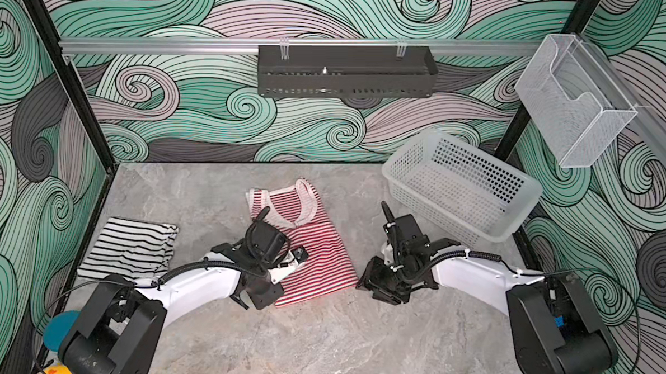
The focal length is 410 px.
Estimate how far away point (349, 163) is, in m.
1.236
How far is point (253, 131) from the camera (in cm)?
118.1
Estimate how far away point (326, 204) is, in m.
1.133
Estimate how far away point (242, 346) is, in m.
0.881
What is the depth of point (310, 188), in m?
1.158
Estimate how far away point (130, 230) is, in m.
1.071
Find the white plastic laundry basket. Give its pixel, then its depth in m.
(467, 188), 1.167 m
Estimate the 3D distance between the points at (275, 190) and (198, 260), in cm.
56.1
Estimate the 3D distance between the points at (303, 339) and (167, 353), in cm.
29.5
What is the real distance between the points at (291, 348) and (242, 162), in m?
0.593
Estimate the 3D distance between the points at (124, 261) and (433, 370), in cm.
74.6
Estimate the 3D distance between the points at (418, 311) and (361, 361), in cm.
18.2
